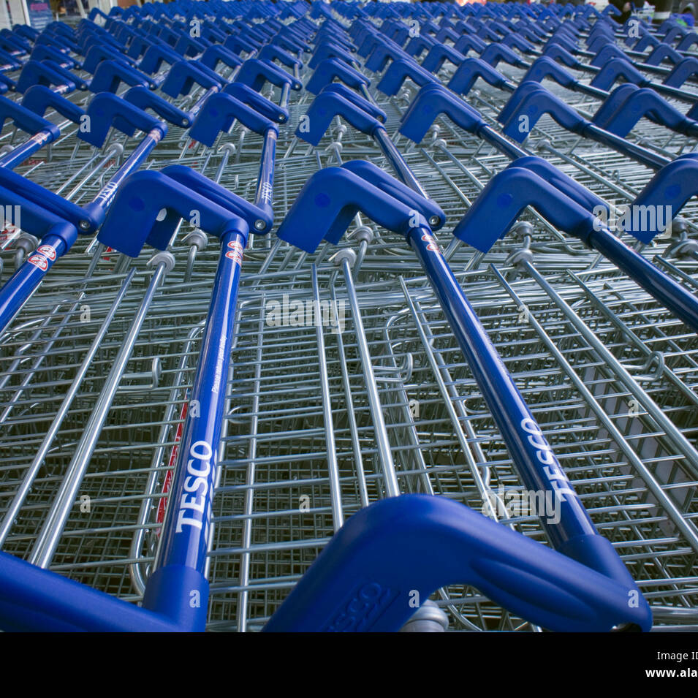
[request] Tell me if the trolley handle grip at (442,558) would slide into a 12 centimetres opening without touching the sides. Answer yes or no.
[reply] Yes
